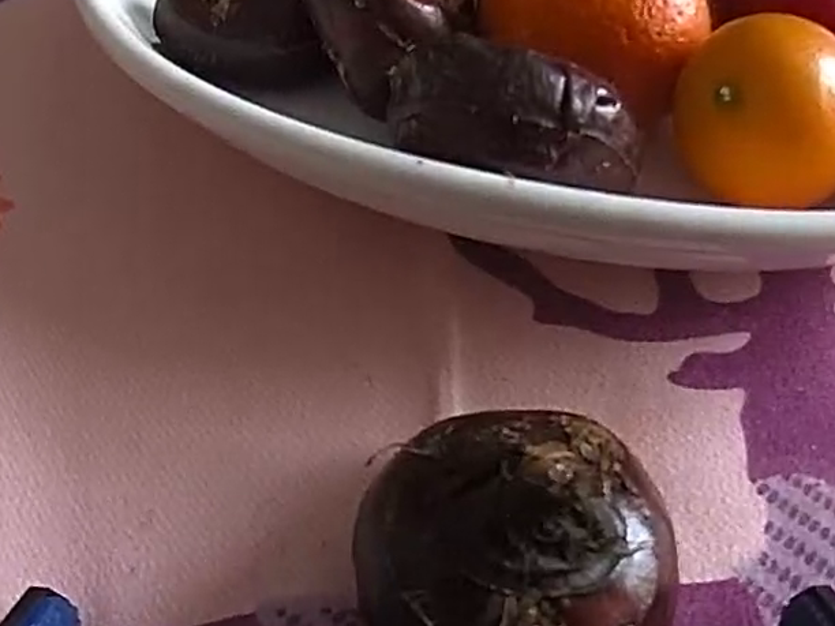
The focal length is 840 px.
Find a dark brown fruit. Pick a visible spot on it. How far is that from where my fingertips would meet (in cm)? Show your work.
Where the fingertips would meet: pixel (424, 585), depth: about 13.1 cm
Dark brown fruit: pixel (513, 565), depth: about 9.2 cm
Ahead = object depth - fingertip depth = 9.2 - 13.1 = -3.9 cm
Right of the fingertips: about 1.0 cm
Down from the fingertips: about -1.2 cm
Straight-line distance = sqrt(ahead^2 + right^2 + down^2) = sqrt((-3.9)^2 + 1.0^2 + (-1.2)^2) = 4.2 cm
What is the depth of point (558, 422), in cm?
10.7
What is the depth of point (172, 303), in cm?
14.6
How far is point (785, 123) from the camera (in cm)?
11.7
